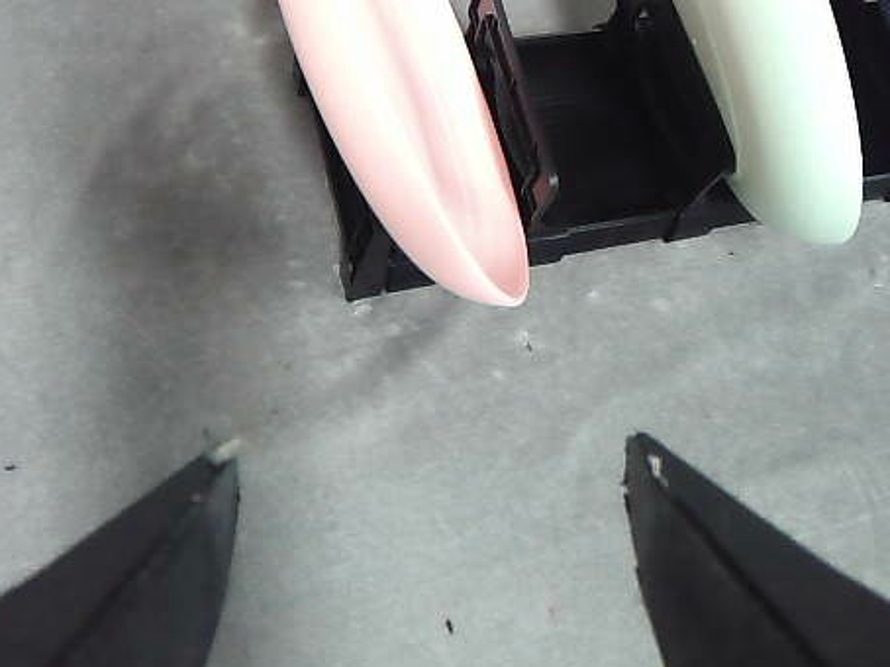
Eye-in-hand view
[request] Taking x to grow rightward, would the offset dx = x_centre - x_object for the rack near column 618, row 152 be negative or positive?
[reply] Negative
[request] If I poke the rack near column 618, row 152 on its right side, will it slide toward the centre of the photo?
[reply] Yes
